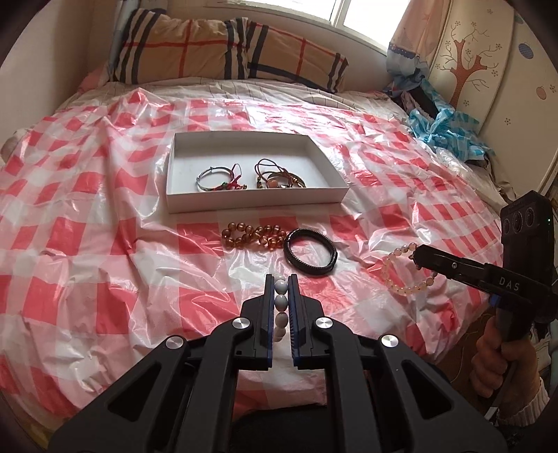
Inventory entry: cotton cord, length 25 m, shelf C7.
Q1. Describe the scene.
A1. A bed with a red and white patterned cover has a white box and several bracelets on it. Striped cushions and a window are at the back, and a tree is painted on the wall. Black equipment is in the foreground, and a hand holds a black device at the right.

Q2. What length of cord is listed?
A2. The listed length of cotton cord is 25 m.

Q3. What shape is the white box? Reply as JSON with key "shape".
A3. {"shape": "rectangular"}

Q4. Is distance camera to the point at (243,282) smaller than 5 in?
A4. no

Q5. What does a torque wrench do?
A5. A torque wrench tightens a nut or bolt to a chosen torque.

Q6. Depth check: is the white box at (255,200) in front of the point at (119,111) from the camera's point of view?
A6. yes

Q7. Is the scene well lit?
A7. Yes, the scene is bright, with daylight coming from a window at the back.

